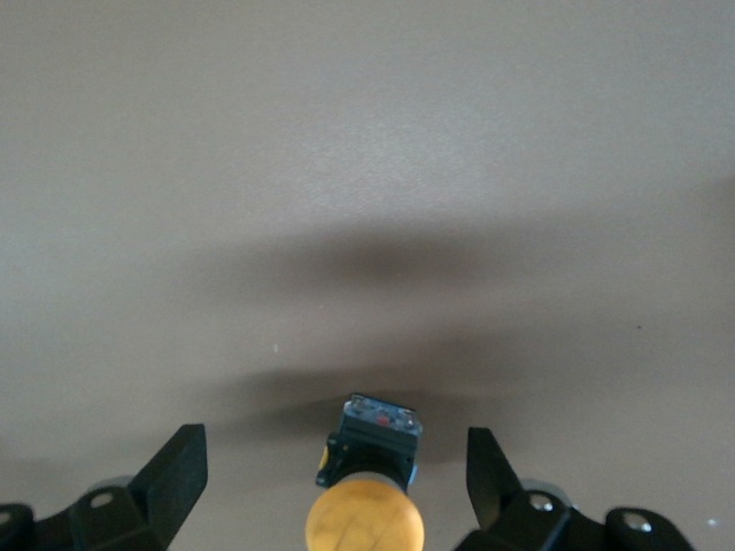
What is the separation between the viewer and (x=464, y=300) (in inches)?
8.18

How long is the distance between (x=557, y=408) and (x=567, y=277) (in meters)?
0.06

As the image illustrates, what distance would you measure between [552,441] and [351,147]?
17.0 centimetres

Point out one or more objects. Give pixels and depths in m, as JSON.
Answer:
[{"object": "yellow button", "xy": [368, 488], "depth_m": 0.143}]

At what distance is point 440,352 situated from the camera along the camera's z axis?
212 millimetres

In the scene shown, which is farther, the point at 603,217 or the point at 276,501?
the point at 276,501

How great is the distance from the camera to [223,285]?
21.3cm

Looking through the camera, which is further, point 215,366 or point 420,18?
point 215,366

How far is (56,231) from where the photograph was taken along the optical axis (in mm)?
214

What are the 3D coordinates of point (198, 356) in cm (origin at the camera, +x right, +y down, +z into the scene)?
(-8.5, 3.9, 21.9)

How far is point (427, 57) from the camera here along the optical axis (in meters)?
0.19

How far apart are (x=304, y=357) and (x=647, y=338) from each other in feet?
0.53

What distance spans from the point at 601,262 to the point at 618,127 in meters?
0.06

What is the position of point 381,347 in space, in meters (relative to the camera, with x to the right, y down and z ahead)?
(0.005, 0.033, 0.213)

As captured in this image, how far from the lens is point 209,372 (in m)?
0.22

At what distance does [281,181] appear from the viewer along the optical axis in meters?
0.20

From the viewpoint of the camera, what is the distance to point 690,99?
0.19 m
